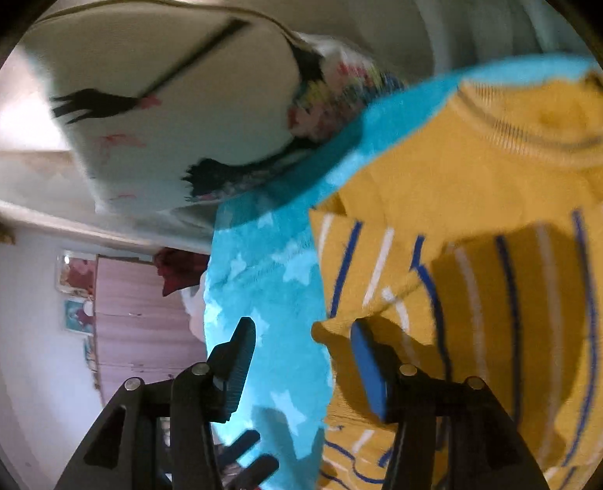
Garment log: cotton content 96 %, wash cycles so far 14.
What is the distance between the spot at x=303, y=403 and the pink wardrobe at pixel x=138, y=312, measured point to point? Use centimetres. Just the number. -> 162.6
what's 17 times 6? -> 102
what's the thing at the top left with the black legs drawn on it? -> A printed cushion or pillow
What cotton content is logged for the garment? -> 96 %
What distance is the pink wardrobe at pixel x=138, y=312 from the camera at? Use centimetres. Just the number. -> 132.9
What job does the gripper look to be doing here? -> Handling or folding clothing
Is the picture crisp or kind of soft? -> Soft, a bit blurry
